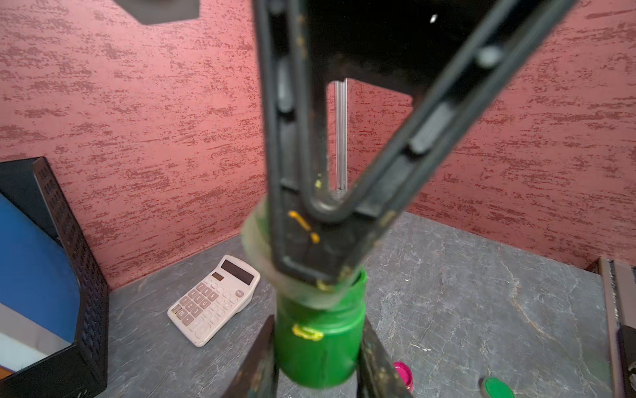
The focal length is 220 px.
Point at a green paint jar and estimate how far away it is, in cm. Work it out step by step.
Pixel: (316, 336)
Edges: (275, 325), (362, 329)
Size in the image = sqrt((362 - 275)**2 + (329 - 325)**2) = 87 px
Physical size ~ 2.8 cm
Depth = focal length * physical size / size in the image = 220 * 2.8 / 87 = 7.1 cm
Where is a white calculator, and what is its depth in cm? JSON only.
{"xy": [222, 295], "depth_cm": 42.7}
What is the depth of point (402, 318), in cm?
38.9
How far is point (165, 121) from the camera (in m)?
0.506
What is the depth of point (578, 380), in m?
0.295
